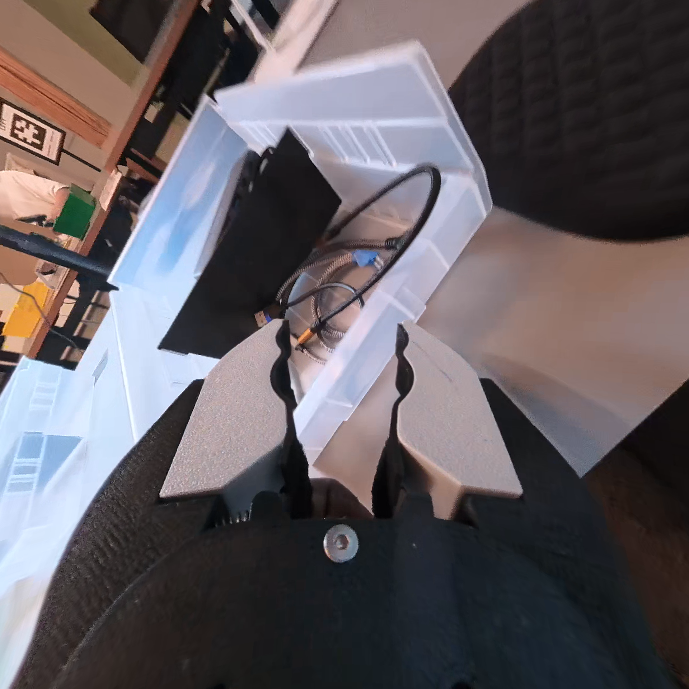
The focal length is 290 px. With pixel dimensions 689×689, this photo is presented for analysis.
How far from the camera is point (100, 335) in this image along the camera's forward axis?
0.64 metres

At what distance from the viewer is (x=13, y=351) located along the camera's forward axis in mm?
1807

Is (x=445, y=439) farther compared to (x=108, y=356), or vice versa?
(x=108, y=356)

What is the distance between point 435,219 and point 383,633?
0.15 m

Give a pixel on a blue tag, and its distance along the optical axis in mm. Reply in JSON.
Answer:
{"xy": [364, 257], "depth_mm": 216}

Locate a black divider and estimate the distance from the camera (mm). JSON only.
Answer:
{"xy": [257, 242], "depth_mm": 236}

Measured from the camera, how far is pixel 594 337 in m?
0.13

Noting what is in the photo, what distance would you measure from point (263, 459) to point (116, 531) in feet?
0.09

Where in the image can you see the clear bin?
(376, 111)

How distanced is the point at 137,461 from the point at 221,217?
0.747ft

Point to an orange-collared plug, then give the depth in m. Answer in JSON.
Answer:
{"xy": [306, 337], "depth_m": 0.228}

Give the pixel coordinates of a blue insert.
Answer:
(265, 318)

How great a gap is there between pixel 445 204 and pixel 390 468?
141 millimetres

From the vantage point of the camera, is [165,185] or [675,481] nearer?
[675,481]

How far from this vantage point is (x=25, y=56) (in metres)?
3.75

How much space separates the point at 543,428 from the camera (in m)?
0.13

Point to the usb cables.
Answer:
(336, 268)

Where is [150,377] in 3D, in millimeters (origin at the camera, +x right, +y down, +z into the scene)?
(-136, 23, 202)

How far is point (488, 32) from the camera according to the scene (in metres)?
0.22

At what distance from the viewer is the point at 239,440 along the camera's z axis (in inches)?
2.84

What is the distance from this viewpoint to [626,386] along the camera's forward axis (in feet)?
0.40

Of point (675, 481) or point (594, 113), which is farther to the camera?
point (594, 113)

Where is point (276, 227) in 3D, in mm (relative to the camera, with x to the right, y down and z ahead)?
(-56, -97, 240)
